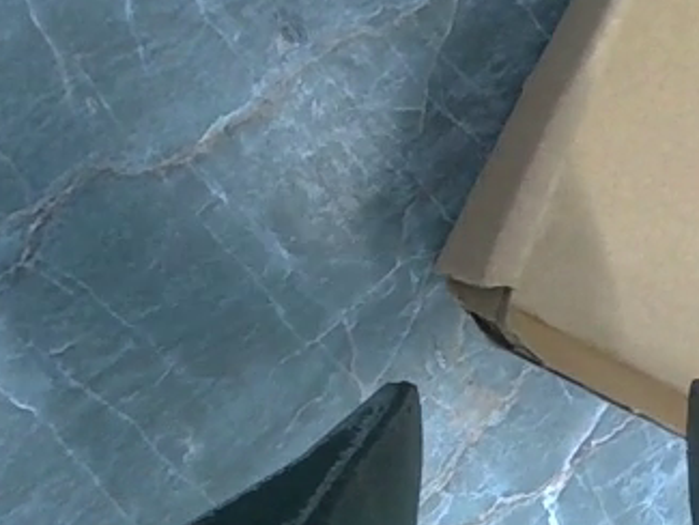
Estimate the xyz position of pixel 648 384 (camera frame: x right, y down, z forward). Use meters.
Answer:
(0.061, 0.025, 0.184)

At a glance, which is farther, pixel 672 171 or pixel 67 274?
pixel 672 171

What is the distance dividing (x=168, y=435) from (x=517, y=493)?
70 millimetres

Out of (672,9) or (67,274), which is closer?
(67,274)

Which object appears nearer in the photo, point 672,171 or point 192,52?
point 192,52

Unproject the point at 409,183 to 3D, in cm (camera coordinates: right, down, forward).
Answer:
(1.1, -1.4, 16.9)

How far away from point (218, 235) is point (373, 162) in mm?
29

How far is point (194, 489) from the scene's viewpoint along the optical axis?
0.166 m

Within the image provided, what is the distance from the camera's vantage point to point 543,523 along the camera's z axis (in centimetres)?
19.1

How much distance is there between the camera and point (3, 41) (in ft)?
0.480

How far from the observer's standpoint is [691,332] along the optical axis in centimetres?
18.7

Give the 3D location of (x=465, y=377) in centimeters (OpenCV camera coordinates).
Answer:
(2.3, 2.2, 17.9)

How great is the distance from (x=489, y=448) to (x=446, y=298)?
3.3 cm

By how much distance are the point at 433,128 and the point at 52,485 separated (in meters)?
0.085

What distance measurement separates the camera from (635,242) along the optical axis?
0.180 m

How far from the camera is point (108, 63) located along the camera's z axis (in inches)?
5.94

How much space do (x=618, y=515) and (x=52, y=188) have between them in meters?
0.130

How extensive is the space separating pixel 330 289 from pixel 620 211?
5.9 centimetres

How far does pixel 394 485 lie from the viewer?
0.122 metres

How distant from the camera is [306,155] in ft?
0.533

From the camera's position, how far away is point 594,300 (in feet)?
0.589
